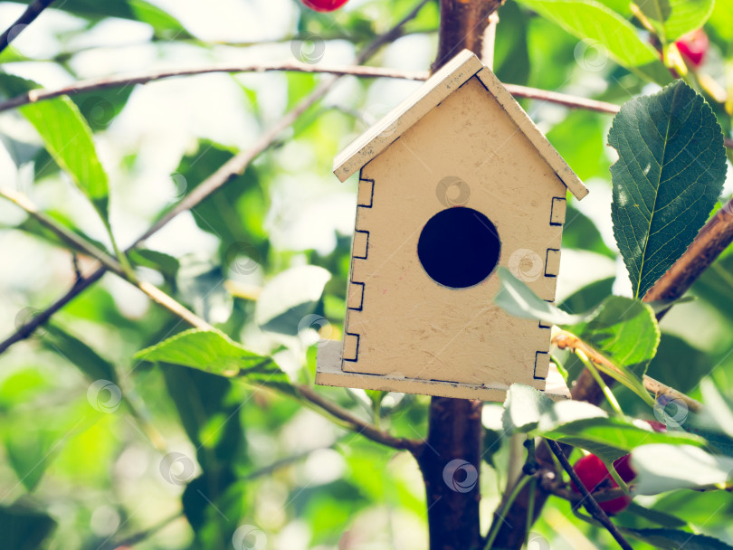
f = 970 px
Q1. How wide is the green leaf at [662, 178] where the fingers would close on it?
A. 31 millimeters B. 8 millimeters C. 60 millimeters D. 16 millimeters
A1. A.

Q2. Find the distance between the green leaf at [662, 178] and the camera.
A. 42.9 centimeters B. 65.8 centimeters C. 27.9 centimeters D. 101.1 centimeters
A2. C.

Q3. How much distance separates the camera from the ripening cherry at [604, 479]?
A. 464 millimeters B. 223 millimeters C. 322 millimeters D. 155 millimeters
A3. C.

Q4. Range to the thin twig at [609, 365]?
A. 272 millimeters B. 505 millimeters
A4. A.

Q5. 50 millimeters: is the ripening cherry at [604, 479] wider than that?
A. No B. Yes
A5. A.

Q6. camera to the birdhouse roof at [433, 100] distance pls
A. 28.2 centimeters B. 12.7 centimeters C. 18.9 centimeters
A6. A.

